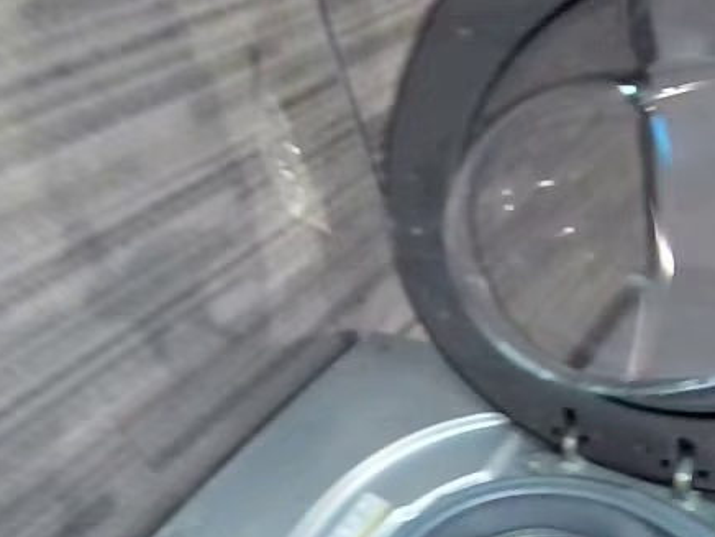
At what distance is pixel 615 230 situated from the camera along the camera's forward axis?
189mm

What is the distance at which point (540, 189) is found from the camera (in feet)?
0.627

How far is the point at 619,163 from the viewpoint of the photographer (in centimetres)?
18.5

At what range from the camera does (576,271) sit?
19.1 cm

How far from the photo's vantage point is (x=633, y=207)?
18.6 centimetres

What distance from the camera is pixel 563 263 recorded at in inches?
7.55

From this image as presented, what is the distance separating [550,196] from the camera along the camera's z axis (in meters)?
0.191
